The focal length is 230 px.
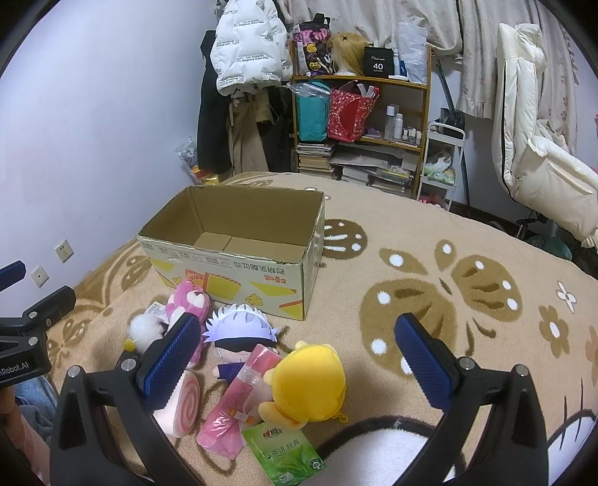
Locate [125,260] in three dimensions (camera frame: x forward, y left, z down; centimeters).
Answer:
(41.0, 39.0, 2.7)

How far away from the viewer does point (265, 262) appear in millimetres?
230

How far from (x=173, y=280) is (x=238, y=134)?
41.40 inches

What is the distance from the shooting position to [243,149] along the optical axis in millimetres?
1198

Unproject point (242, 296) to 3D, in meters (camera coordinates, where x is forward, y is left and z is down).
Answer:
(0.291, 0.074, 0.063)

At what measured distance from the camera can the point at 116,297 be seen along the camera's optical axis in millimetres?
333

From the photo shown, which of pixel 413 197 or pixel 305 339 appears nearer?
pixel 305 339

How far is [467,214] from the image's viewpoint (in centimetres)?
115.6

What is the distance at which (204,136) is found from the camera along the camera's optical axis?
1.06 m

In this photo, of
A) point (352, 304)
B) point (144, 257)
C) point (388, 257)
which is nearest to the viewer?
point (352, 304)

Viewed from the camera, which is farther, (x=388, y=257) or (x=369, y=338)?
(x=388, y=257)

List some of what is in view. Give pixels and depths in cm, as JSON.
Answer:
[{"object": "empty cardboard box", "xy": [239, 258], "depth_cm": 23.5}, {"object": "yellow toy", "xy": [307, 381], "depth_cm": 18.2}, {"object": "rug", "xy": [430, 261], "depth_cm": 36.1}]

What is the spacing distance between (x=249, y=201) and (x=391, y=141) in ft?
3.16

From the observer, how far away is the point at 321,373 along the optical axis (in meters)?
0.20

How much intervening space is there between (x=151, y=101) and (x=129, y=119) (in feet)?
0.52

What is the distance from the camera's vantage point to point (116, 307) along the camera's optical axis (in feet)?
0.99

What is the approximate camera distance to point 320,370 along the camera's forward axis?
0.20 m

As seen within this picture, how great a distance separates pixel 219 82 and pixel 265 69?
0.659ft
